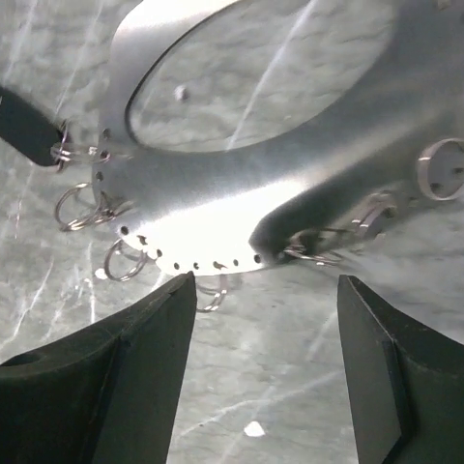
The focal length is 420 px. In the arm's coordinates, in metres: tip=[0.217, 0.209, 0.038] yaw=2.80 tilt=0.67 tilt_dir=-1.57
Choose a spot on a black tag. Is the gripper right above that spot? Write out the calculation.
Black tag: pixel (12, 118)
Going straight down, the gripper lands at: (288, 256)
Error right in the picture: about -0.127 m
Error up in the picture: about 0.058 m
Picture right, in the arm's axes = (cos(yaw), sin(yaw)) = (cos(2.80), sin(2.80)) = (-0.942, 0.335)
Picture up, in the arm's axes = (-sin(yaw), cos(yaw)) = (-0.335, -0.942)
Move = error right * picture right + error up * picture up = -0.127 * (-0.942, 0.335) + 0.058 * (-0.335, -0.942) = (0.100, -0.097) m
Goal = tip + move = (0.217, 0.209) + (0.100, -0.097) = (0.317, 0.112) m
Distance to move = sqrt(0.100^2 + (-0.097)^2) = 0.139 m
Lined up (within 0.02 m)? 0.139 >= 0.02, so no
